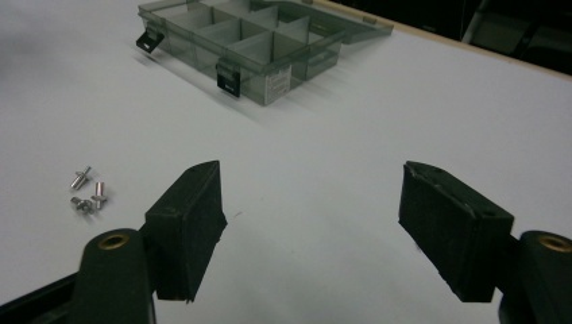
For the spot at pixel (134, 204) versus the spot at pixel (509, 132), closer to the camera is the spot at pixel (134, 204).
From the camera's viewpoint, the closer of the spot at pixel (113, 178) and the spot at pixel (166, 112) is the spot at pixel (113, 178).
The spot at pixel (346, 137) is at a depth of 24.8cm.
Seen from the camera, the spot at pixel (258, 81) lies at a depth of 25.4cm.
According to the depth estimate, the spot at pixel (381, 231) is 18.4cm from the camera.
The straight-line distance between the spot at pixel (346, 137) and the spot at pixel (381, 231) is 9.2cm.
